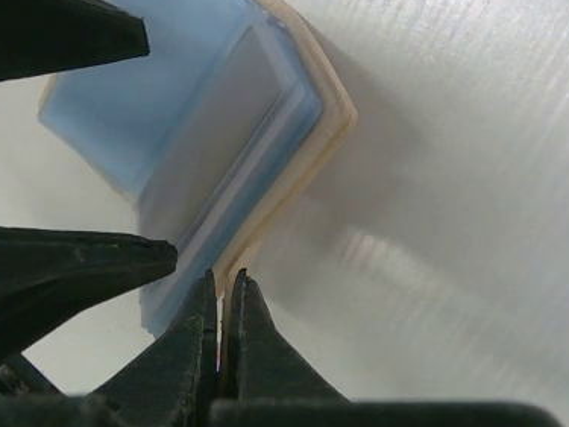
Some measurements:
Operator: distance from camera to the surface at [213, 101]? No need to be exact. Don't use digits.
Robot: twenty-one centimetres
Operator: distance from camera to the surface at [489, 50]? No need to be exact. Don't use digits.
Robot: eighteen centimetres
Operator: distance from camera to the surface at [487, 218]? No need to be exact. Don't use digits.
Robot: nineteen centimetres
